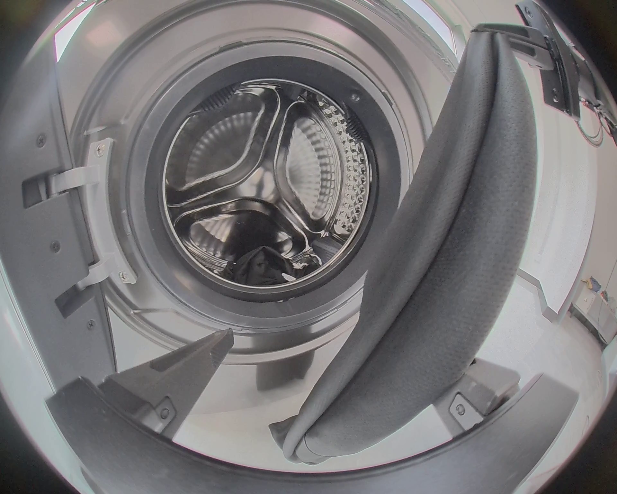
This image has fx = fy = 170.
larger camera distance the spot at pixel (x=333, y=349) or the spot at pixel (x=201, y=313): The spot at pixel (x=333, y=349)
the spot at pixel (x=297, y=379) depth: 0.294 m
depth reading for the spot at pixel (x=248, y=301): 0.237 m
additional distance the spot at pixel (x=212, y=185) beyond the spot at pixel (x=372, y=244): 0.089 m
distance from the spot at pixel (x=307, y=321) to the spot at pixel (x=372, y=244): 0.154 m
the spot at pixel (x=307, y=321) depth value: 0.228 m
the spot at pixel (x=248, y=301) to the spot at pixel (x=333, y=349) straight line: 0.191 m
